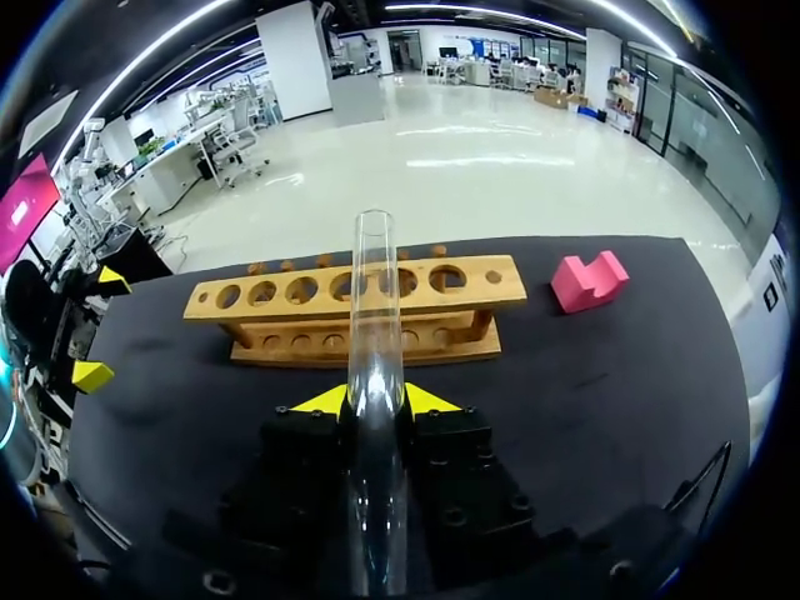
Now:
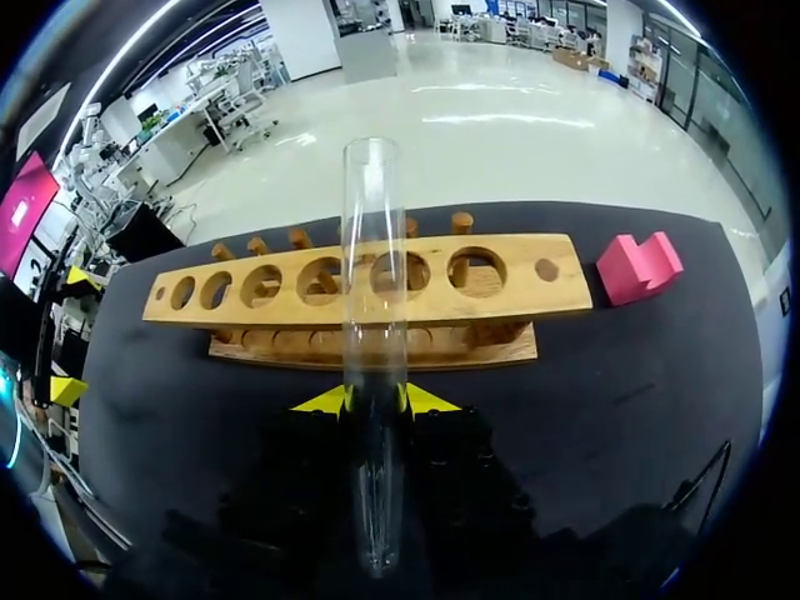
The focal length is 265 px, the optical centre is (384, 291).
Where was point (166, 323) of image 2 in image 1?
[209, 321]
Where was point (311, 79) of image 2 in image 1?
[303, 120]
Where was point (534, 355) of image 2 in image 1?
[498, 349]
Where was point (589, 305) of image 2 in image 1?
[523, 297]
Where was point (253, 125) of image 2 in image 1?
[245, 163]
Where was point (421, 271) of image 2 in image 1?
[412, 280]
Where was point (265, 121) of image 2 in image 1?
[257, 160]
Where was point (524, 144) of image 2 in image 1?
[504, 185]
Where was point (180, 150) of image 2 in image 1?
[174, 180]
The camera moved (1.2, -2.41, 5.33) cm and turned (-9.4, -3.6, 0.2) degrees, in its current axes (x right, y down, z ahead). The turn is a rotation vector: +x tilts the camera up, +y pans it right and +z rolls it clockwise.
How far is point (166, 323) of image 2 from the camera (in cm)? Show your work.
Match in image 1: (209, 321)
Lens distortion: too large to triangulate
Depth by eye ≈ 11.3 cm
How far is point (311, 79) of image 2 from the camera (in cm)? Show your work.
Match in image 1: (303, 120)
Lens distortion: too large to triangulate
Depth by eye ≈ 331.9 cm
